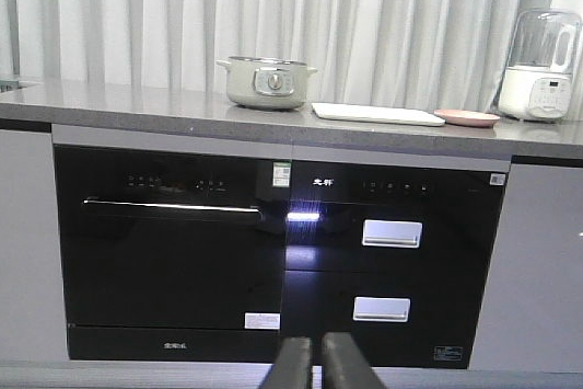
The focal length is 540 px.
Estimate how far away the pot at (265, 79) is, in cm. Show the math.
Actual size ~ 13.7 cm
Opposite edges: (264, 107), (267, 58)
Apparent size = sqrt((267 - 264)**2 + (107 - 58)**2) = 49 px
Distance from the camera = focal length * actual size / apparent size = 540 * 13.7 / 49 = 151.0 cm
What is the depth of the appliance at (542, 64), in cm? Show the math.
Actual size ~ 21.9 cm
Opposite edges: (508, 59), (573, 69)
Apparent size = sqrt((573 - 508)**2 + (69 - 59)**2) = 66 px
Distance from the camera = focal length * actual size / apparent size = 540 * 21.9 / 66 = 179.2 cm
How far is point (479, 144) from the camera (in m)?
1.43
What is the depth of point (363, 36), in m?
1.92
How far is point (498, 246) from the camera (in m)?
1.55
